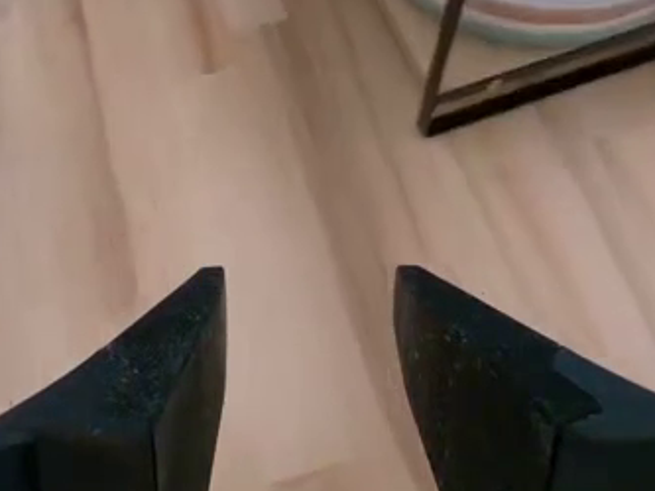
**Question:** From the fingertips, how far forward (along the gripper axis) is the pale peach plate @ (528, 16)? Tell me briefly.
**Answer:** The pale peach plate @ (528, 16): 22.6 cm.

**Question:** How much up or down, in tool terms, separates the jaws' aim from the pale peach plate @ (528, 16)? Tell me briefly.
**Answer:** I'd say 2.2 cm up.

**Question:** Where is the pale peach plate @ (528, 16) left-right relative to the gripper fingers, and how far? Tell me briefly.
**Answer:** Roughly 12.3 cm right.

